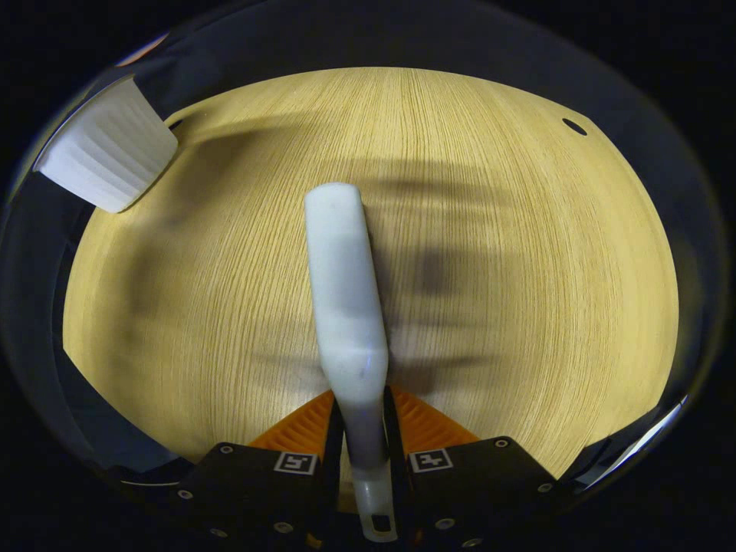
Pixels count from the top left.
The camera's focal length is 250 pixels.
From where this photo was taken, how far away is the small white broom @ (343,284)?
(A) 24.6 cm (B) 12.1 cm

B

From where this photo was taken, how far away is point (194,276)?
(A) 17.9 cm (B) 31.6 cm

A

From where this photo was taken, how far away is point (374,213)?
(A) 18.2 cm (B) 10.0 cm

A

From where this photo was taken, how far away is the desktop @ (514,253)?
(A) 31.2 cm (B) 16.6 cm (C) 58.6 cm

B

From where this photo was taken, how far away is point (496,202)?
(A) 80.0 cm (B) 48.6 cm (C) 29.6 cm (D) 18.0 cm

D

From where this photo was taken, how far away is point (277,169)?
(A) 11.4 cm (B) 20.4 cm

B

